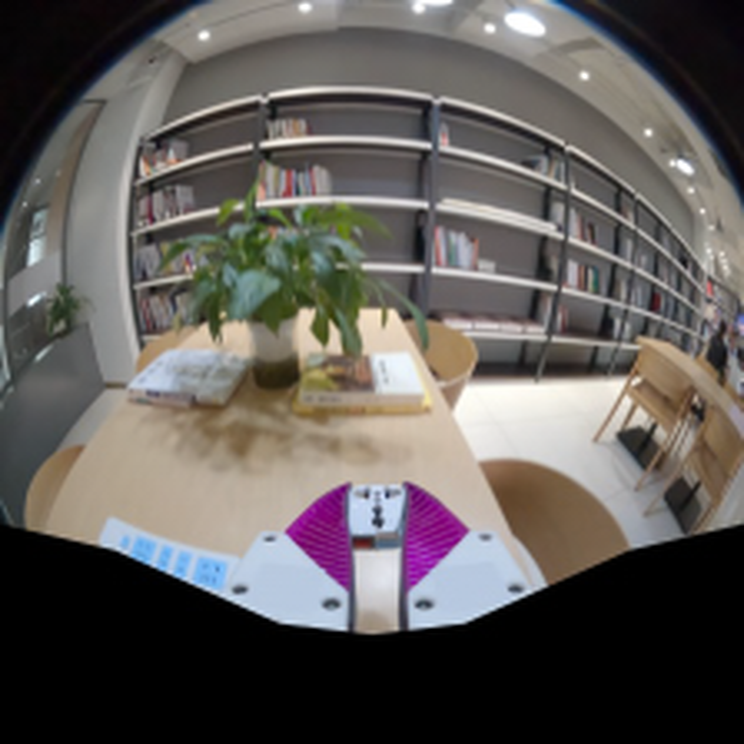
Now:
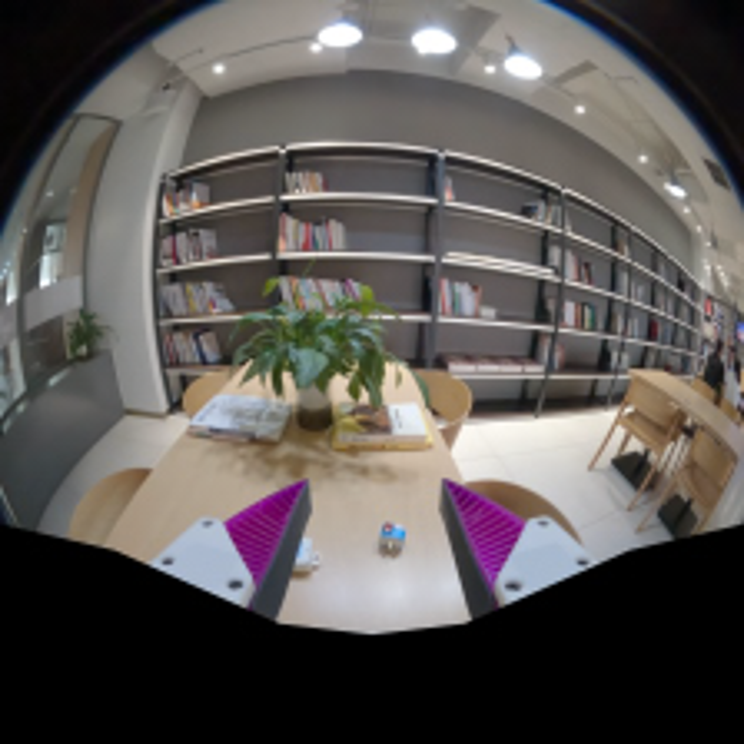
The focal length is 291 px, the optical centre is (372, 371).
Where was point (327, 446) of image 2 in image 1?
[286, 410]
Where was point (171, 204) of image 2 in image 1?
[147, 164]
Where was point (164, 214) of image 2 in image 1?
[140, 174]
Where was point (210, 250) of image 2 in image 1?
[187, 207]
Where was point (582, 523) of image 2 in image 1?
hidden
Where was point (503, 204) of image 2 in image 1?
[503, 153]
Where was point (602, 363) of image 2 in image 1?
[604, 330]
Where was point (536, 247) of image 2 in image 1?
[538, 202]
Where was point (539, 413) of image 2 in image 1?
[540, 378]
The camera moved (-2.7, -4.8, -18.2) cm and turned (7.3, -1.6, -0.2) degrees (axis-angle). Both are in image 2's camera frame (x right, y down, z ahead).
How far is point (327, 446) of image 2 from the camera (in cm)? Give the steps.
Match in image 1: (286, 410)
Lens distortion: small
With the camera's turn undone = (286, 410) rotated by (-7.3, 1.6, 0.2) degrees = (292, 448)
Disparity in x = 292 − 327 = -35 px
Pixels from centre = 292 − 372 = -80 px
Depth = (focal length × move right − pixels from centre × move ahead) ÷ disparity = (291 × (-2.7) − (-80) × (-18.2)) ÷ (-35) = (-785.7 − 1456) ÷ (-35) = -2241.7 ÷ (-35) = 64.0 cm
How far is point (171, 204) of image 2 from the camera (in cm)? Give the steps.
Match in image 1: (147, 164)
Lens distortion: too large to triangulate
Depth by eye ≈ 160.6 cm
